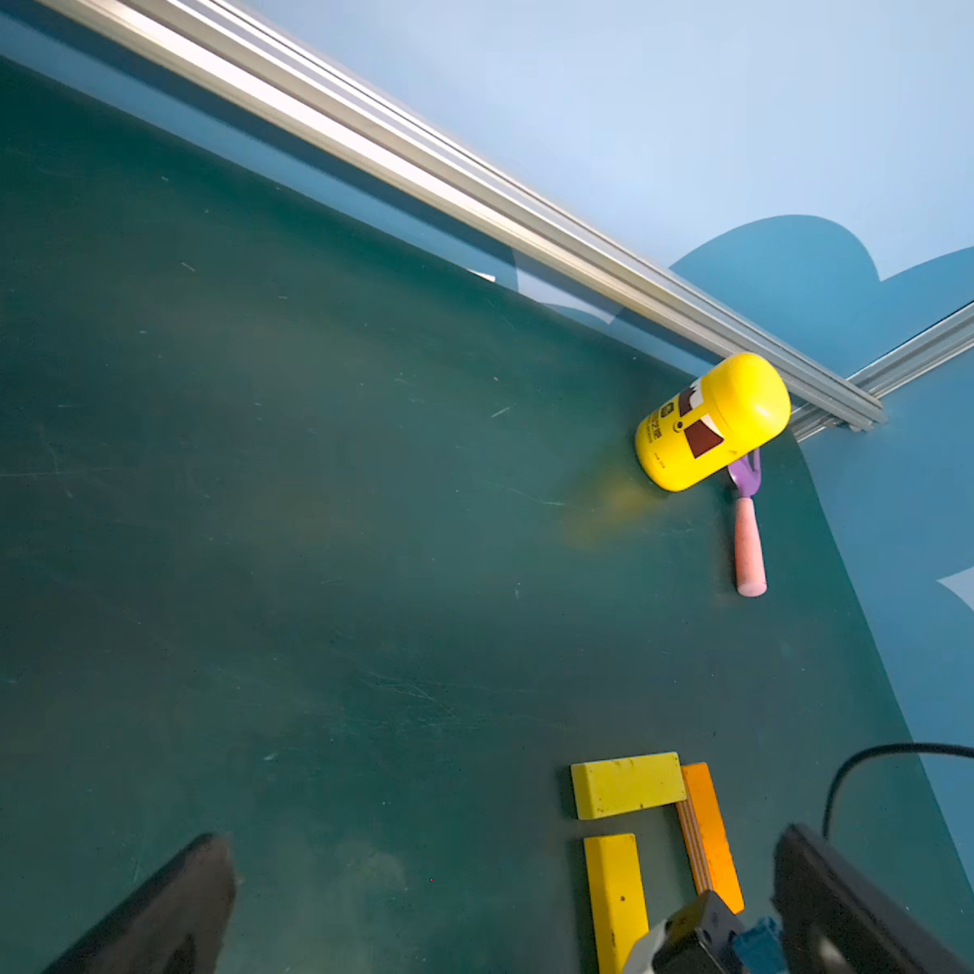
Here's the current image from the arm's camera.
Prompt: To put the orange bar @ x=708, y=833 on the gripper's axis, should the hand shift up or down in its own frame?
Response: down

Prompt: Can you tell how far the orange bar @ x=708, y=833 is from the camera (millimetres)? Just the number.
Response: 355

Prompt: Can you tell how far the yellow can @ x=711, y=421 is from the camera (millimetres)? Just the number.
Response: 425

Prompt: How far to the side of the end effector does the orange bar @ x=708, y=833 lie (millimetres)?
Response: right by 134

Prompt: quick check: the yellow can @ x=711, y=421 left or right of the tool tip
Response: right

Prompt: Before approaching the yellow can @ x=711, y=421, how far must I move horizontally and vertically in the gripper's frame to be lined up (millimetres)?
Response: right by 162 / down by 41

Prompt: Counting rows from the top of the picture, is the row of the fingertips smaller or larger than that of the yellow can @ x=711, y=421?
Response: larger

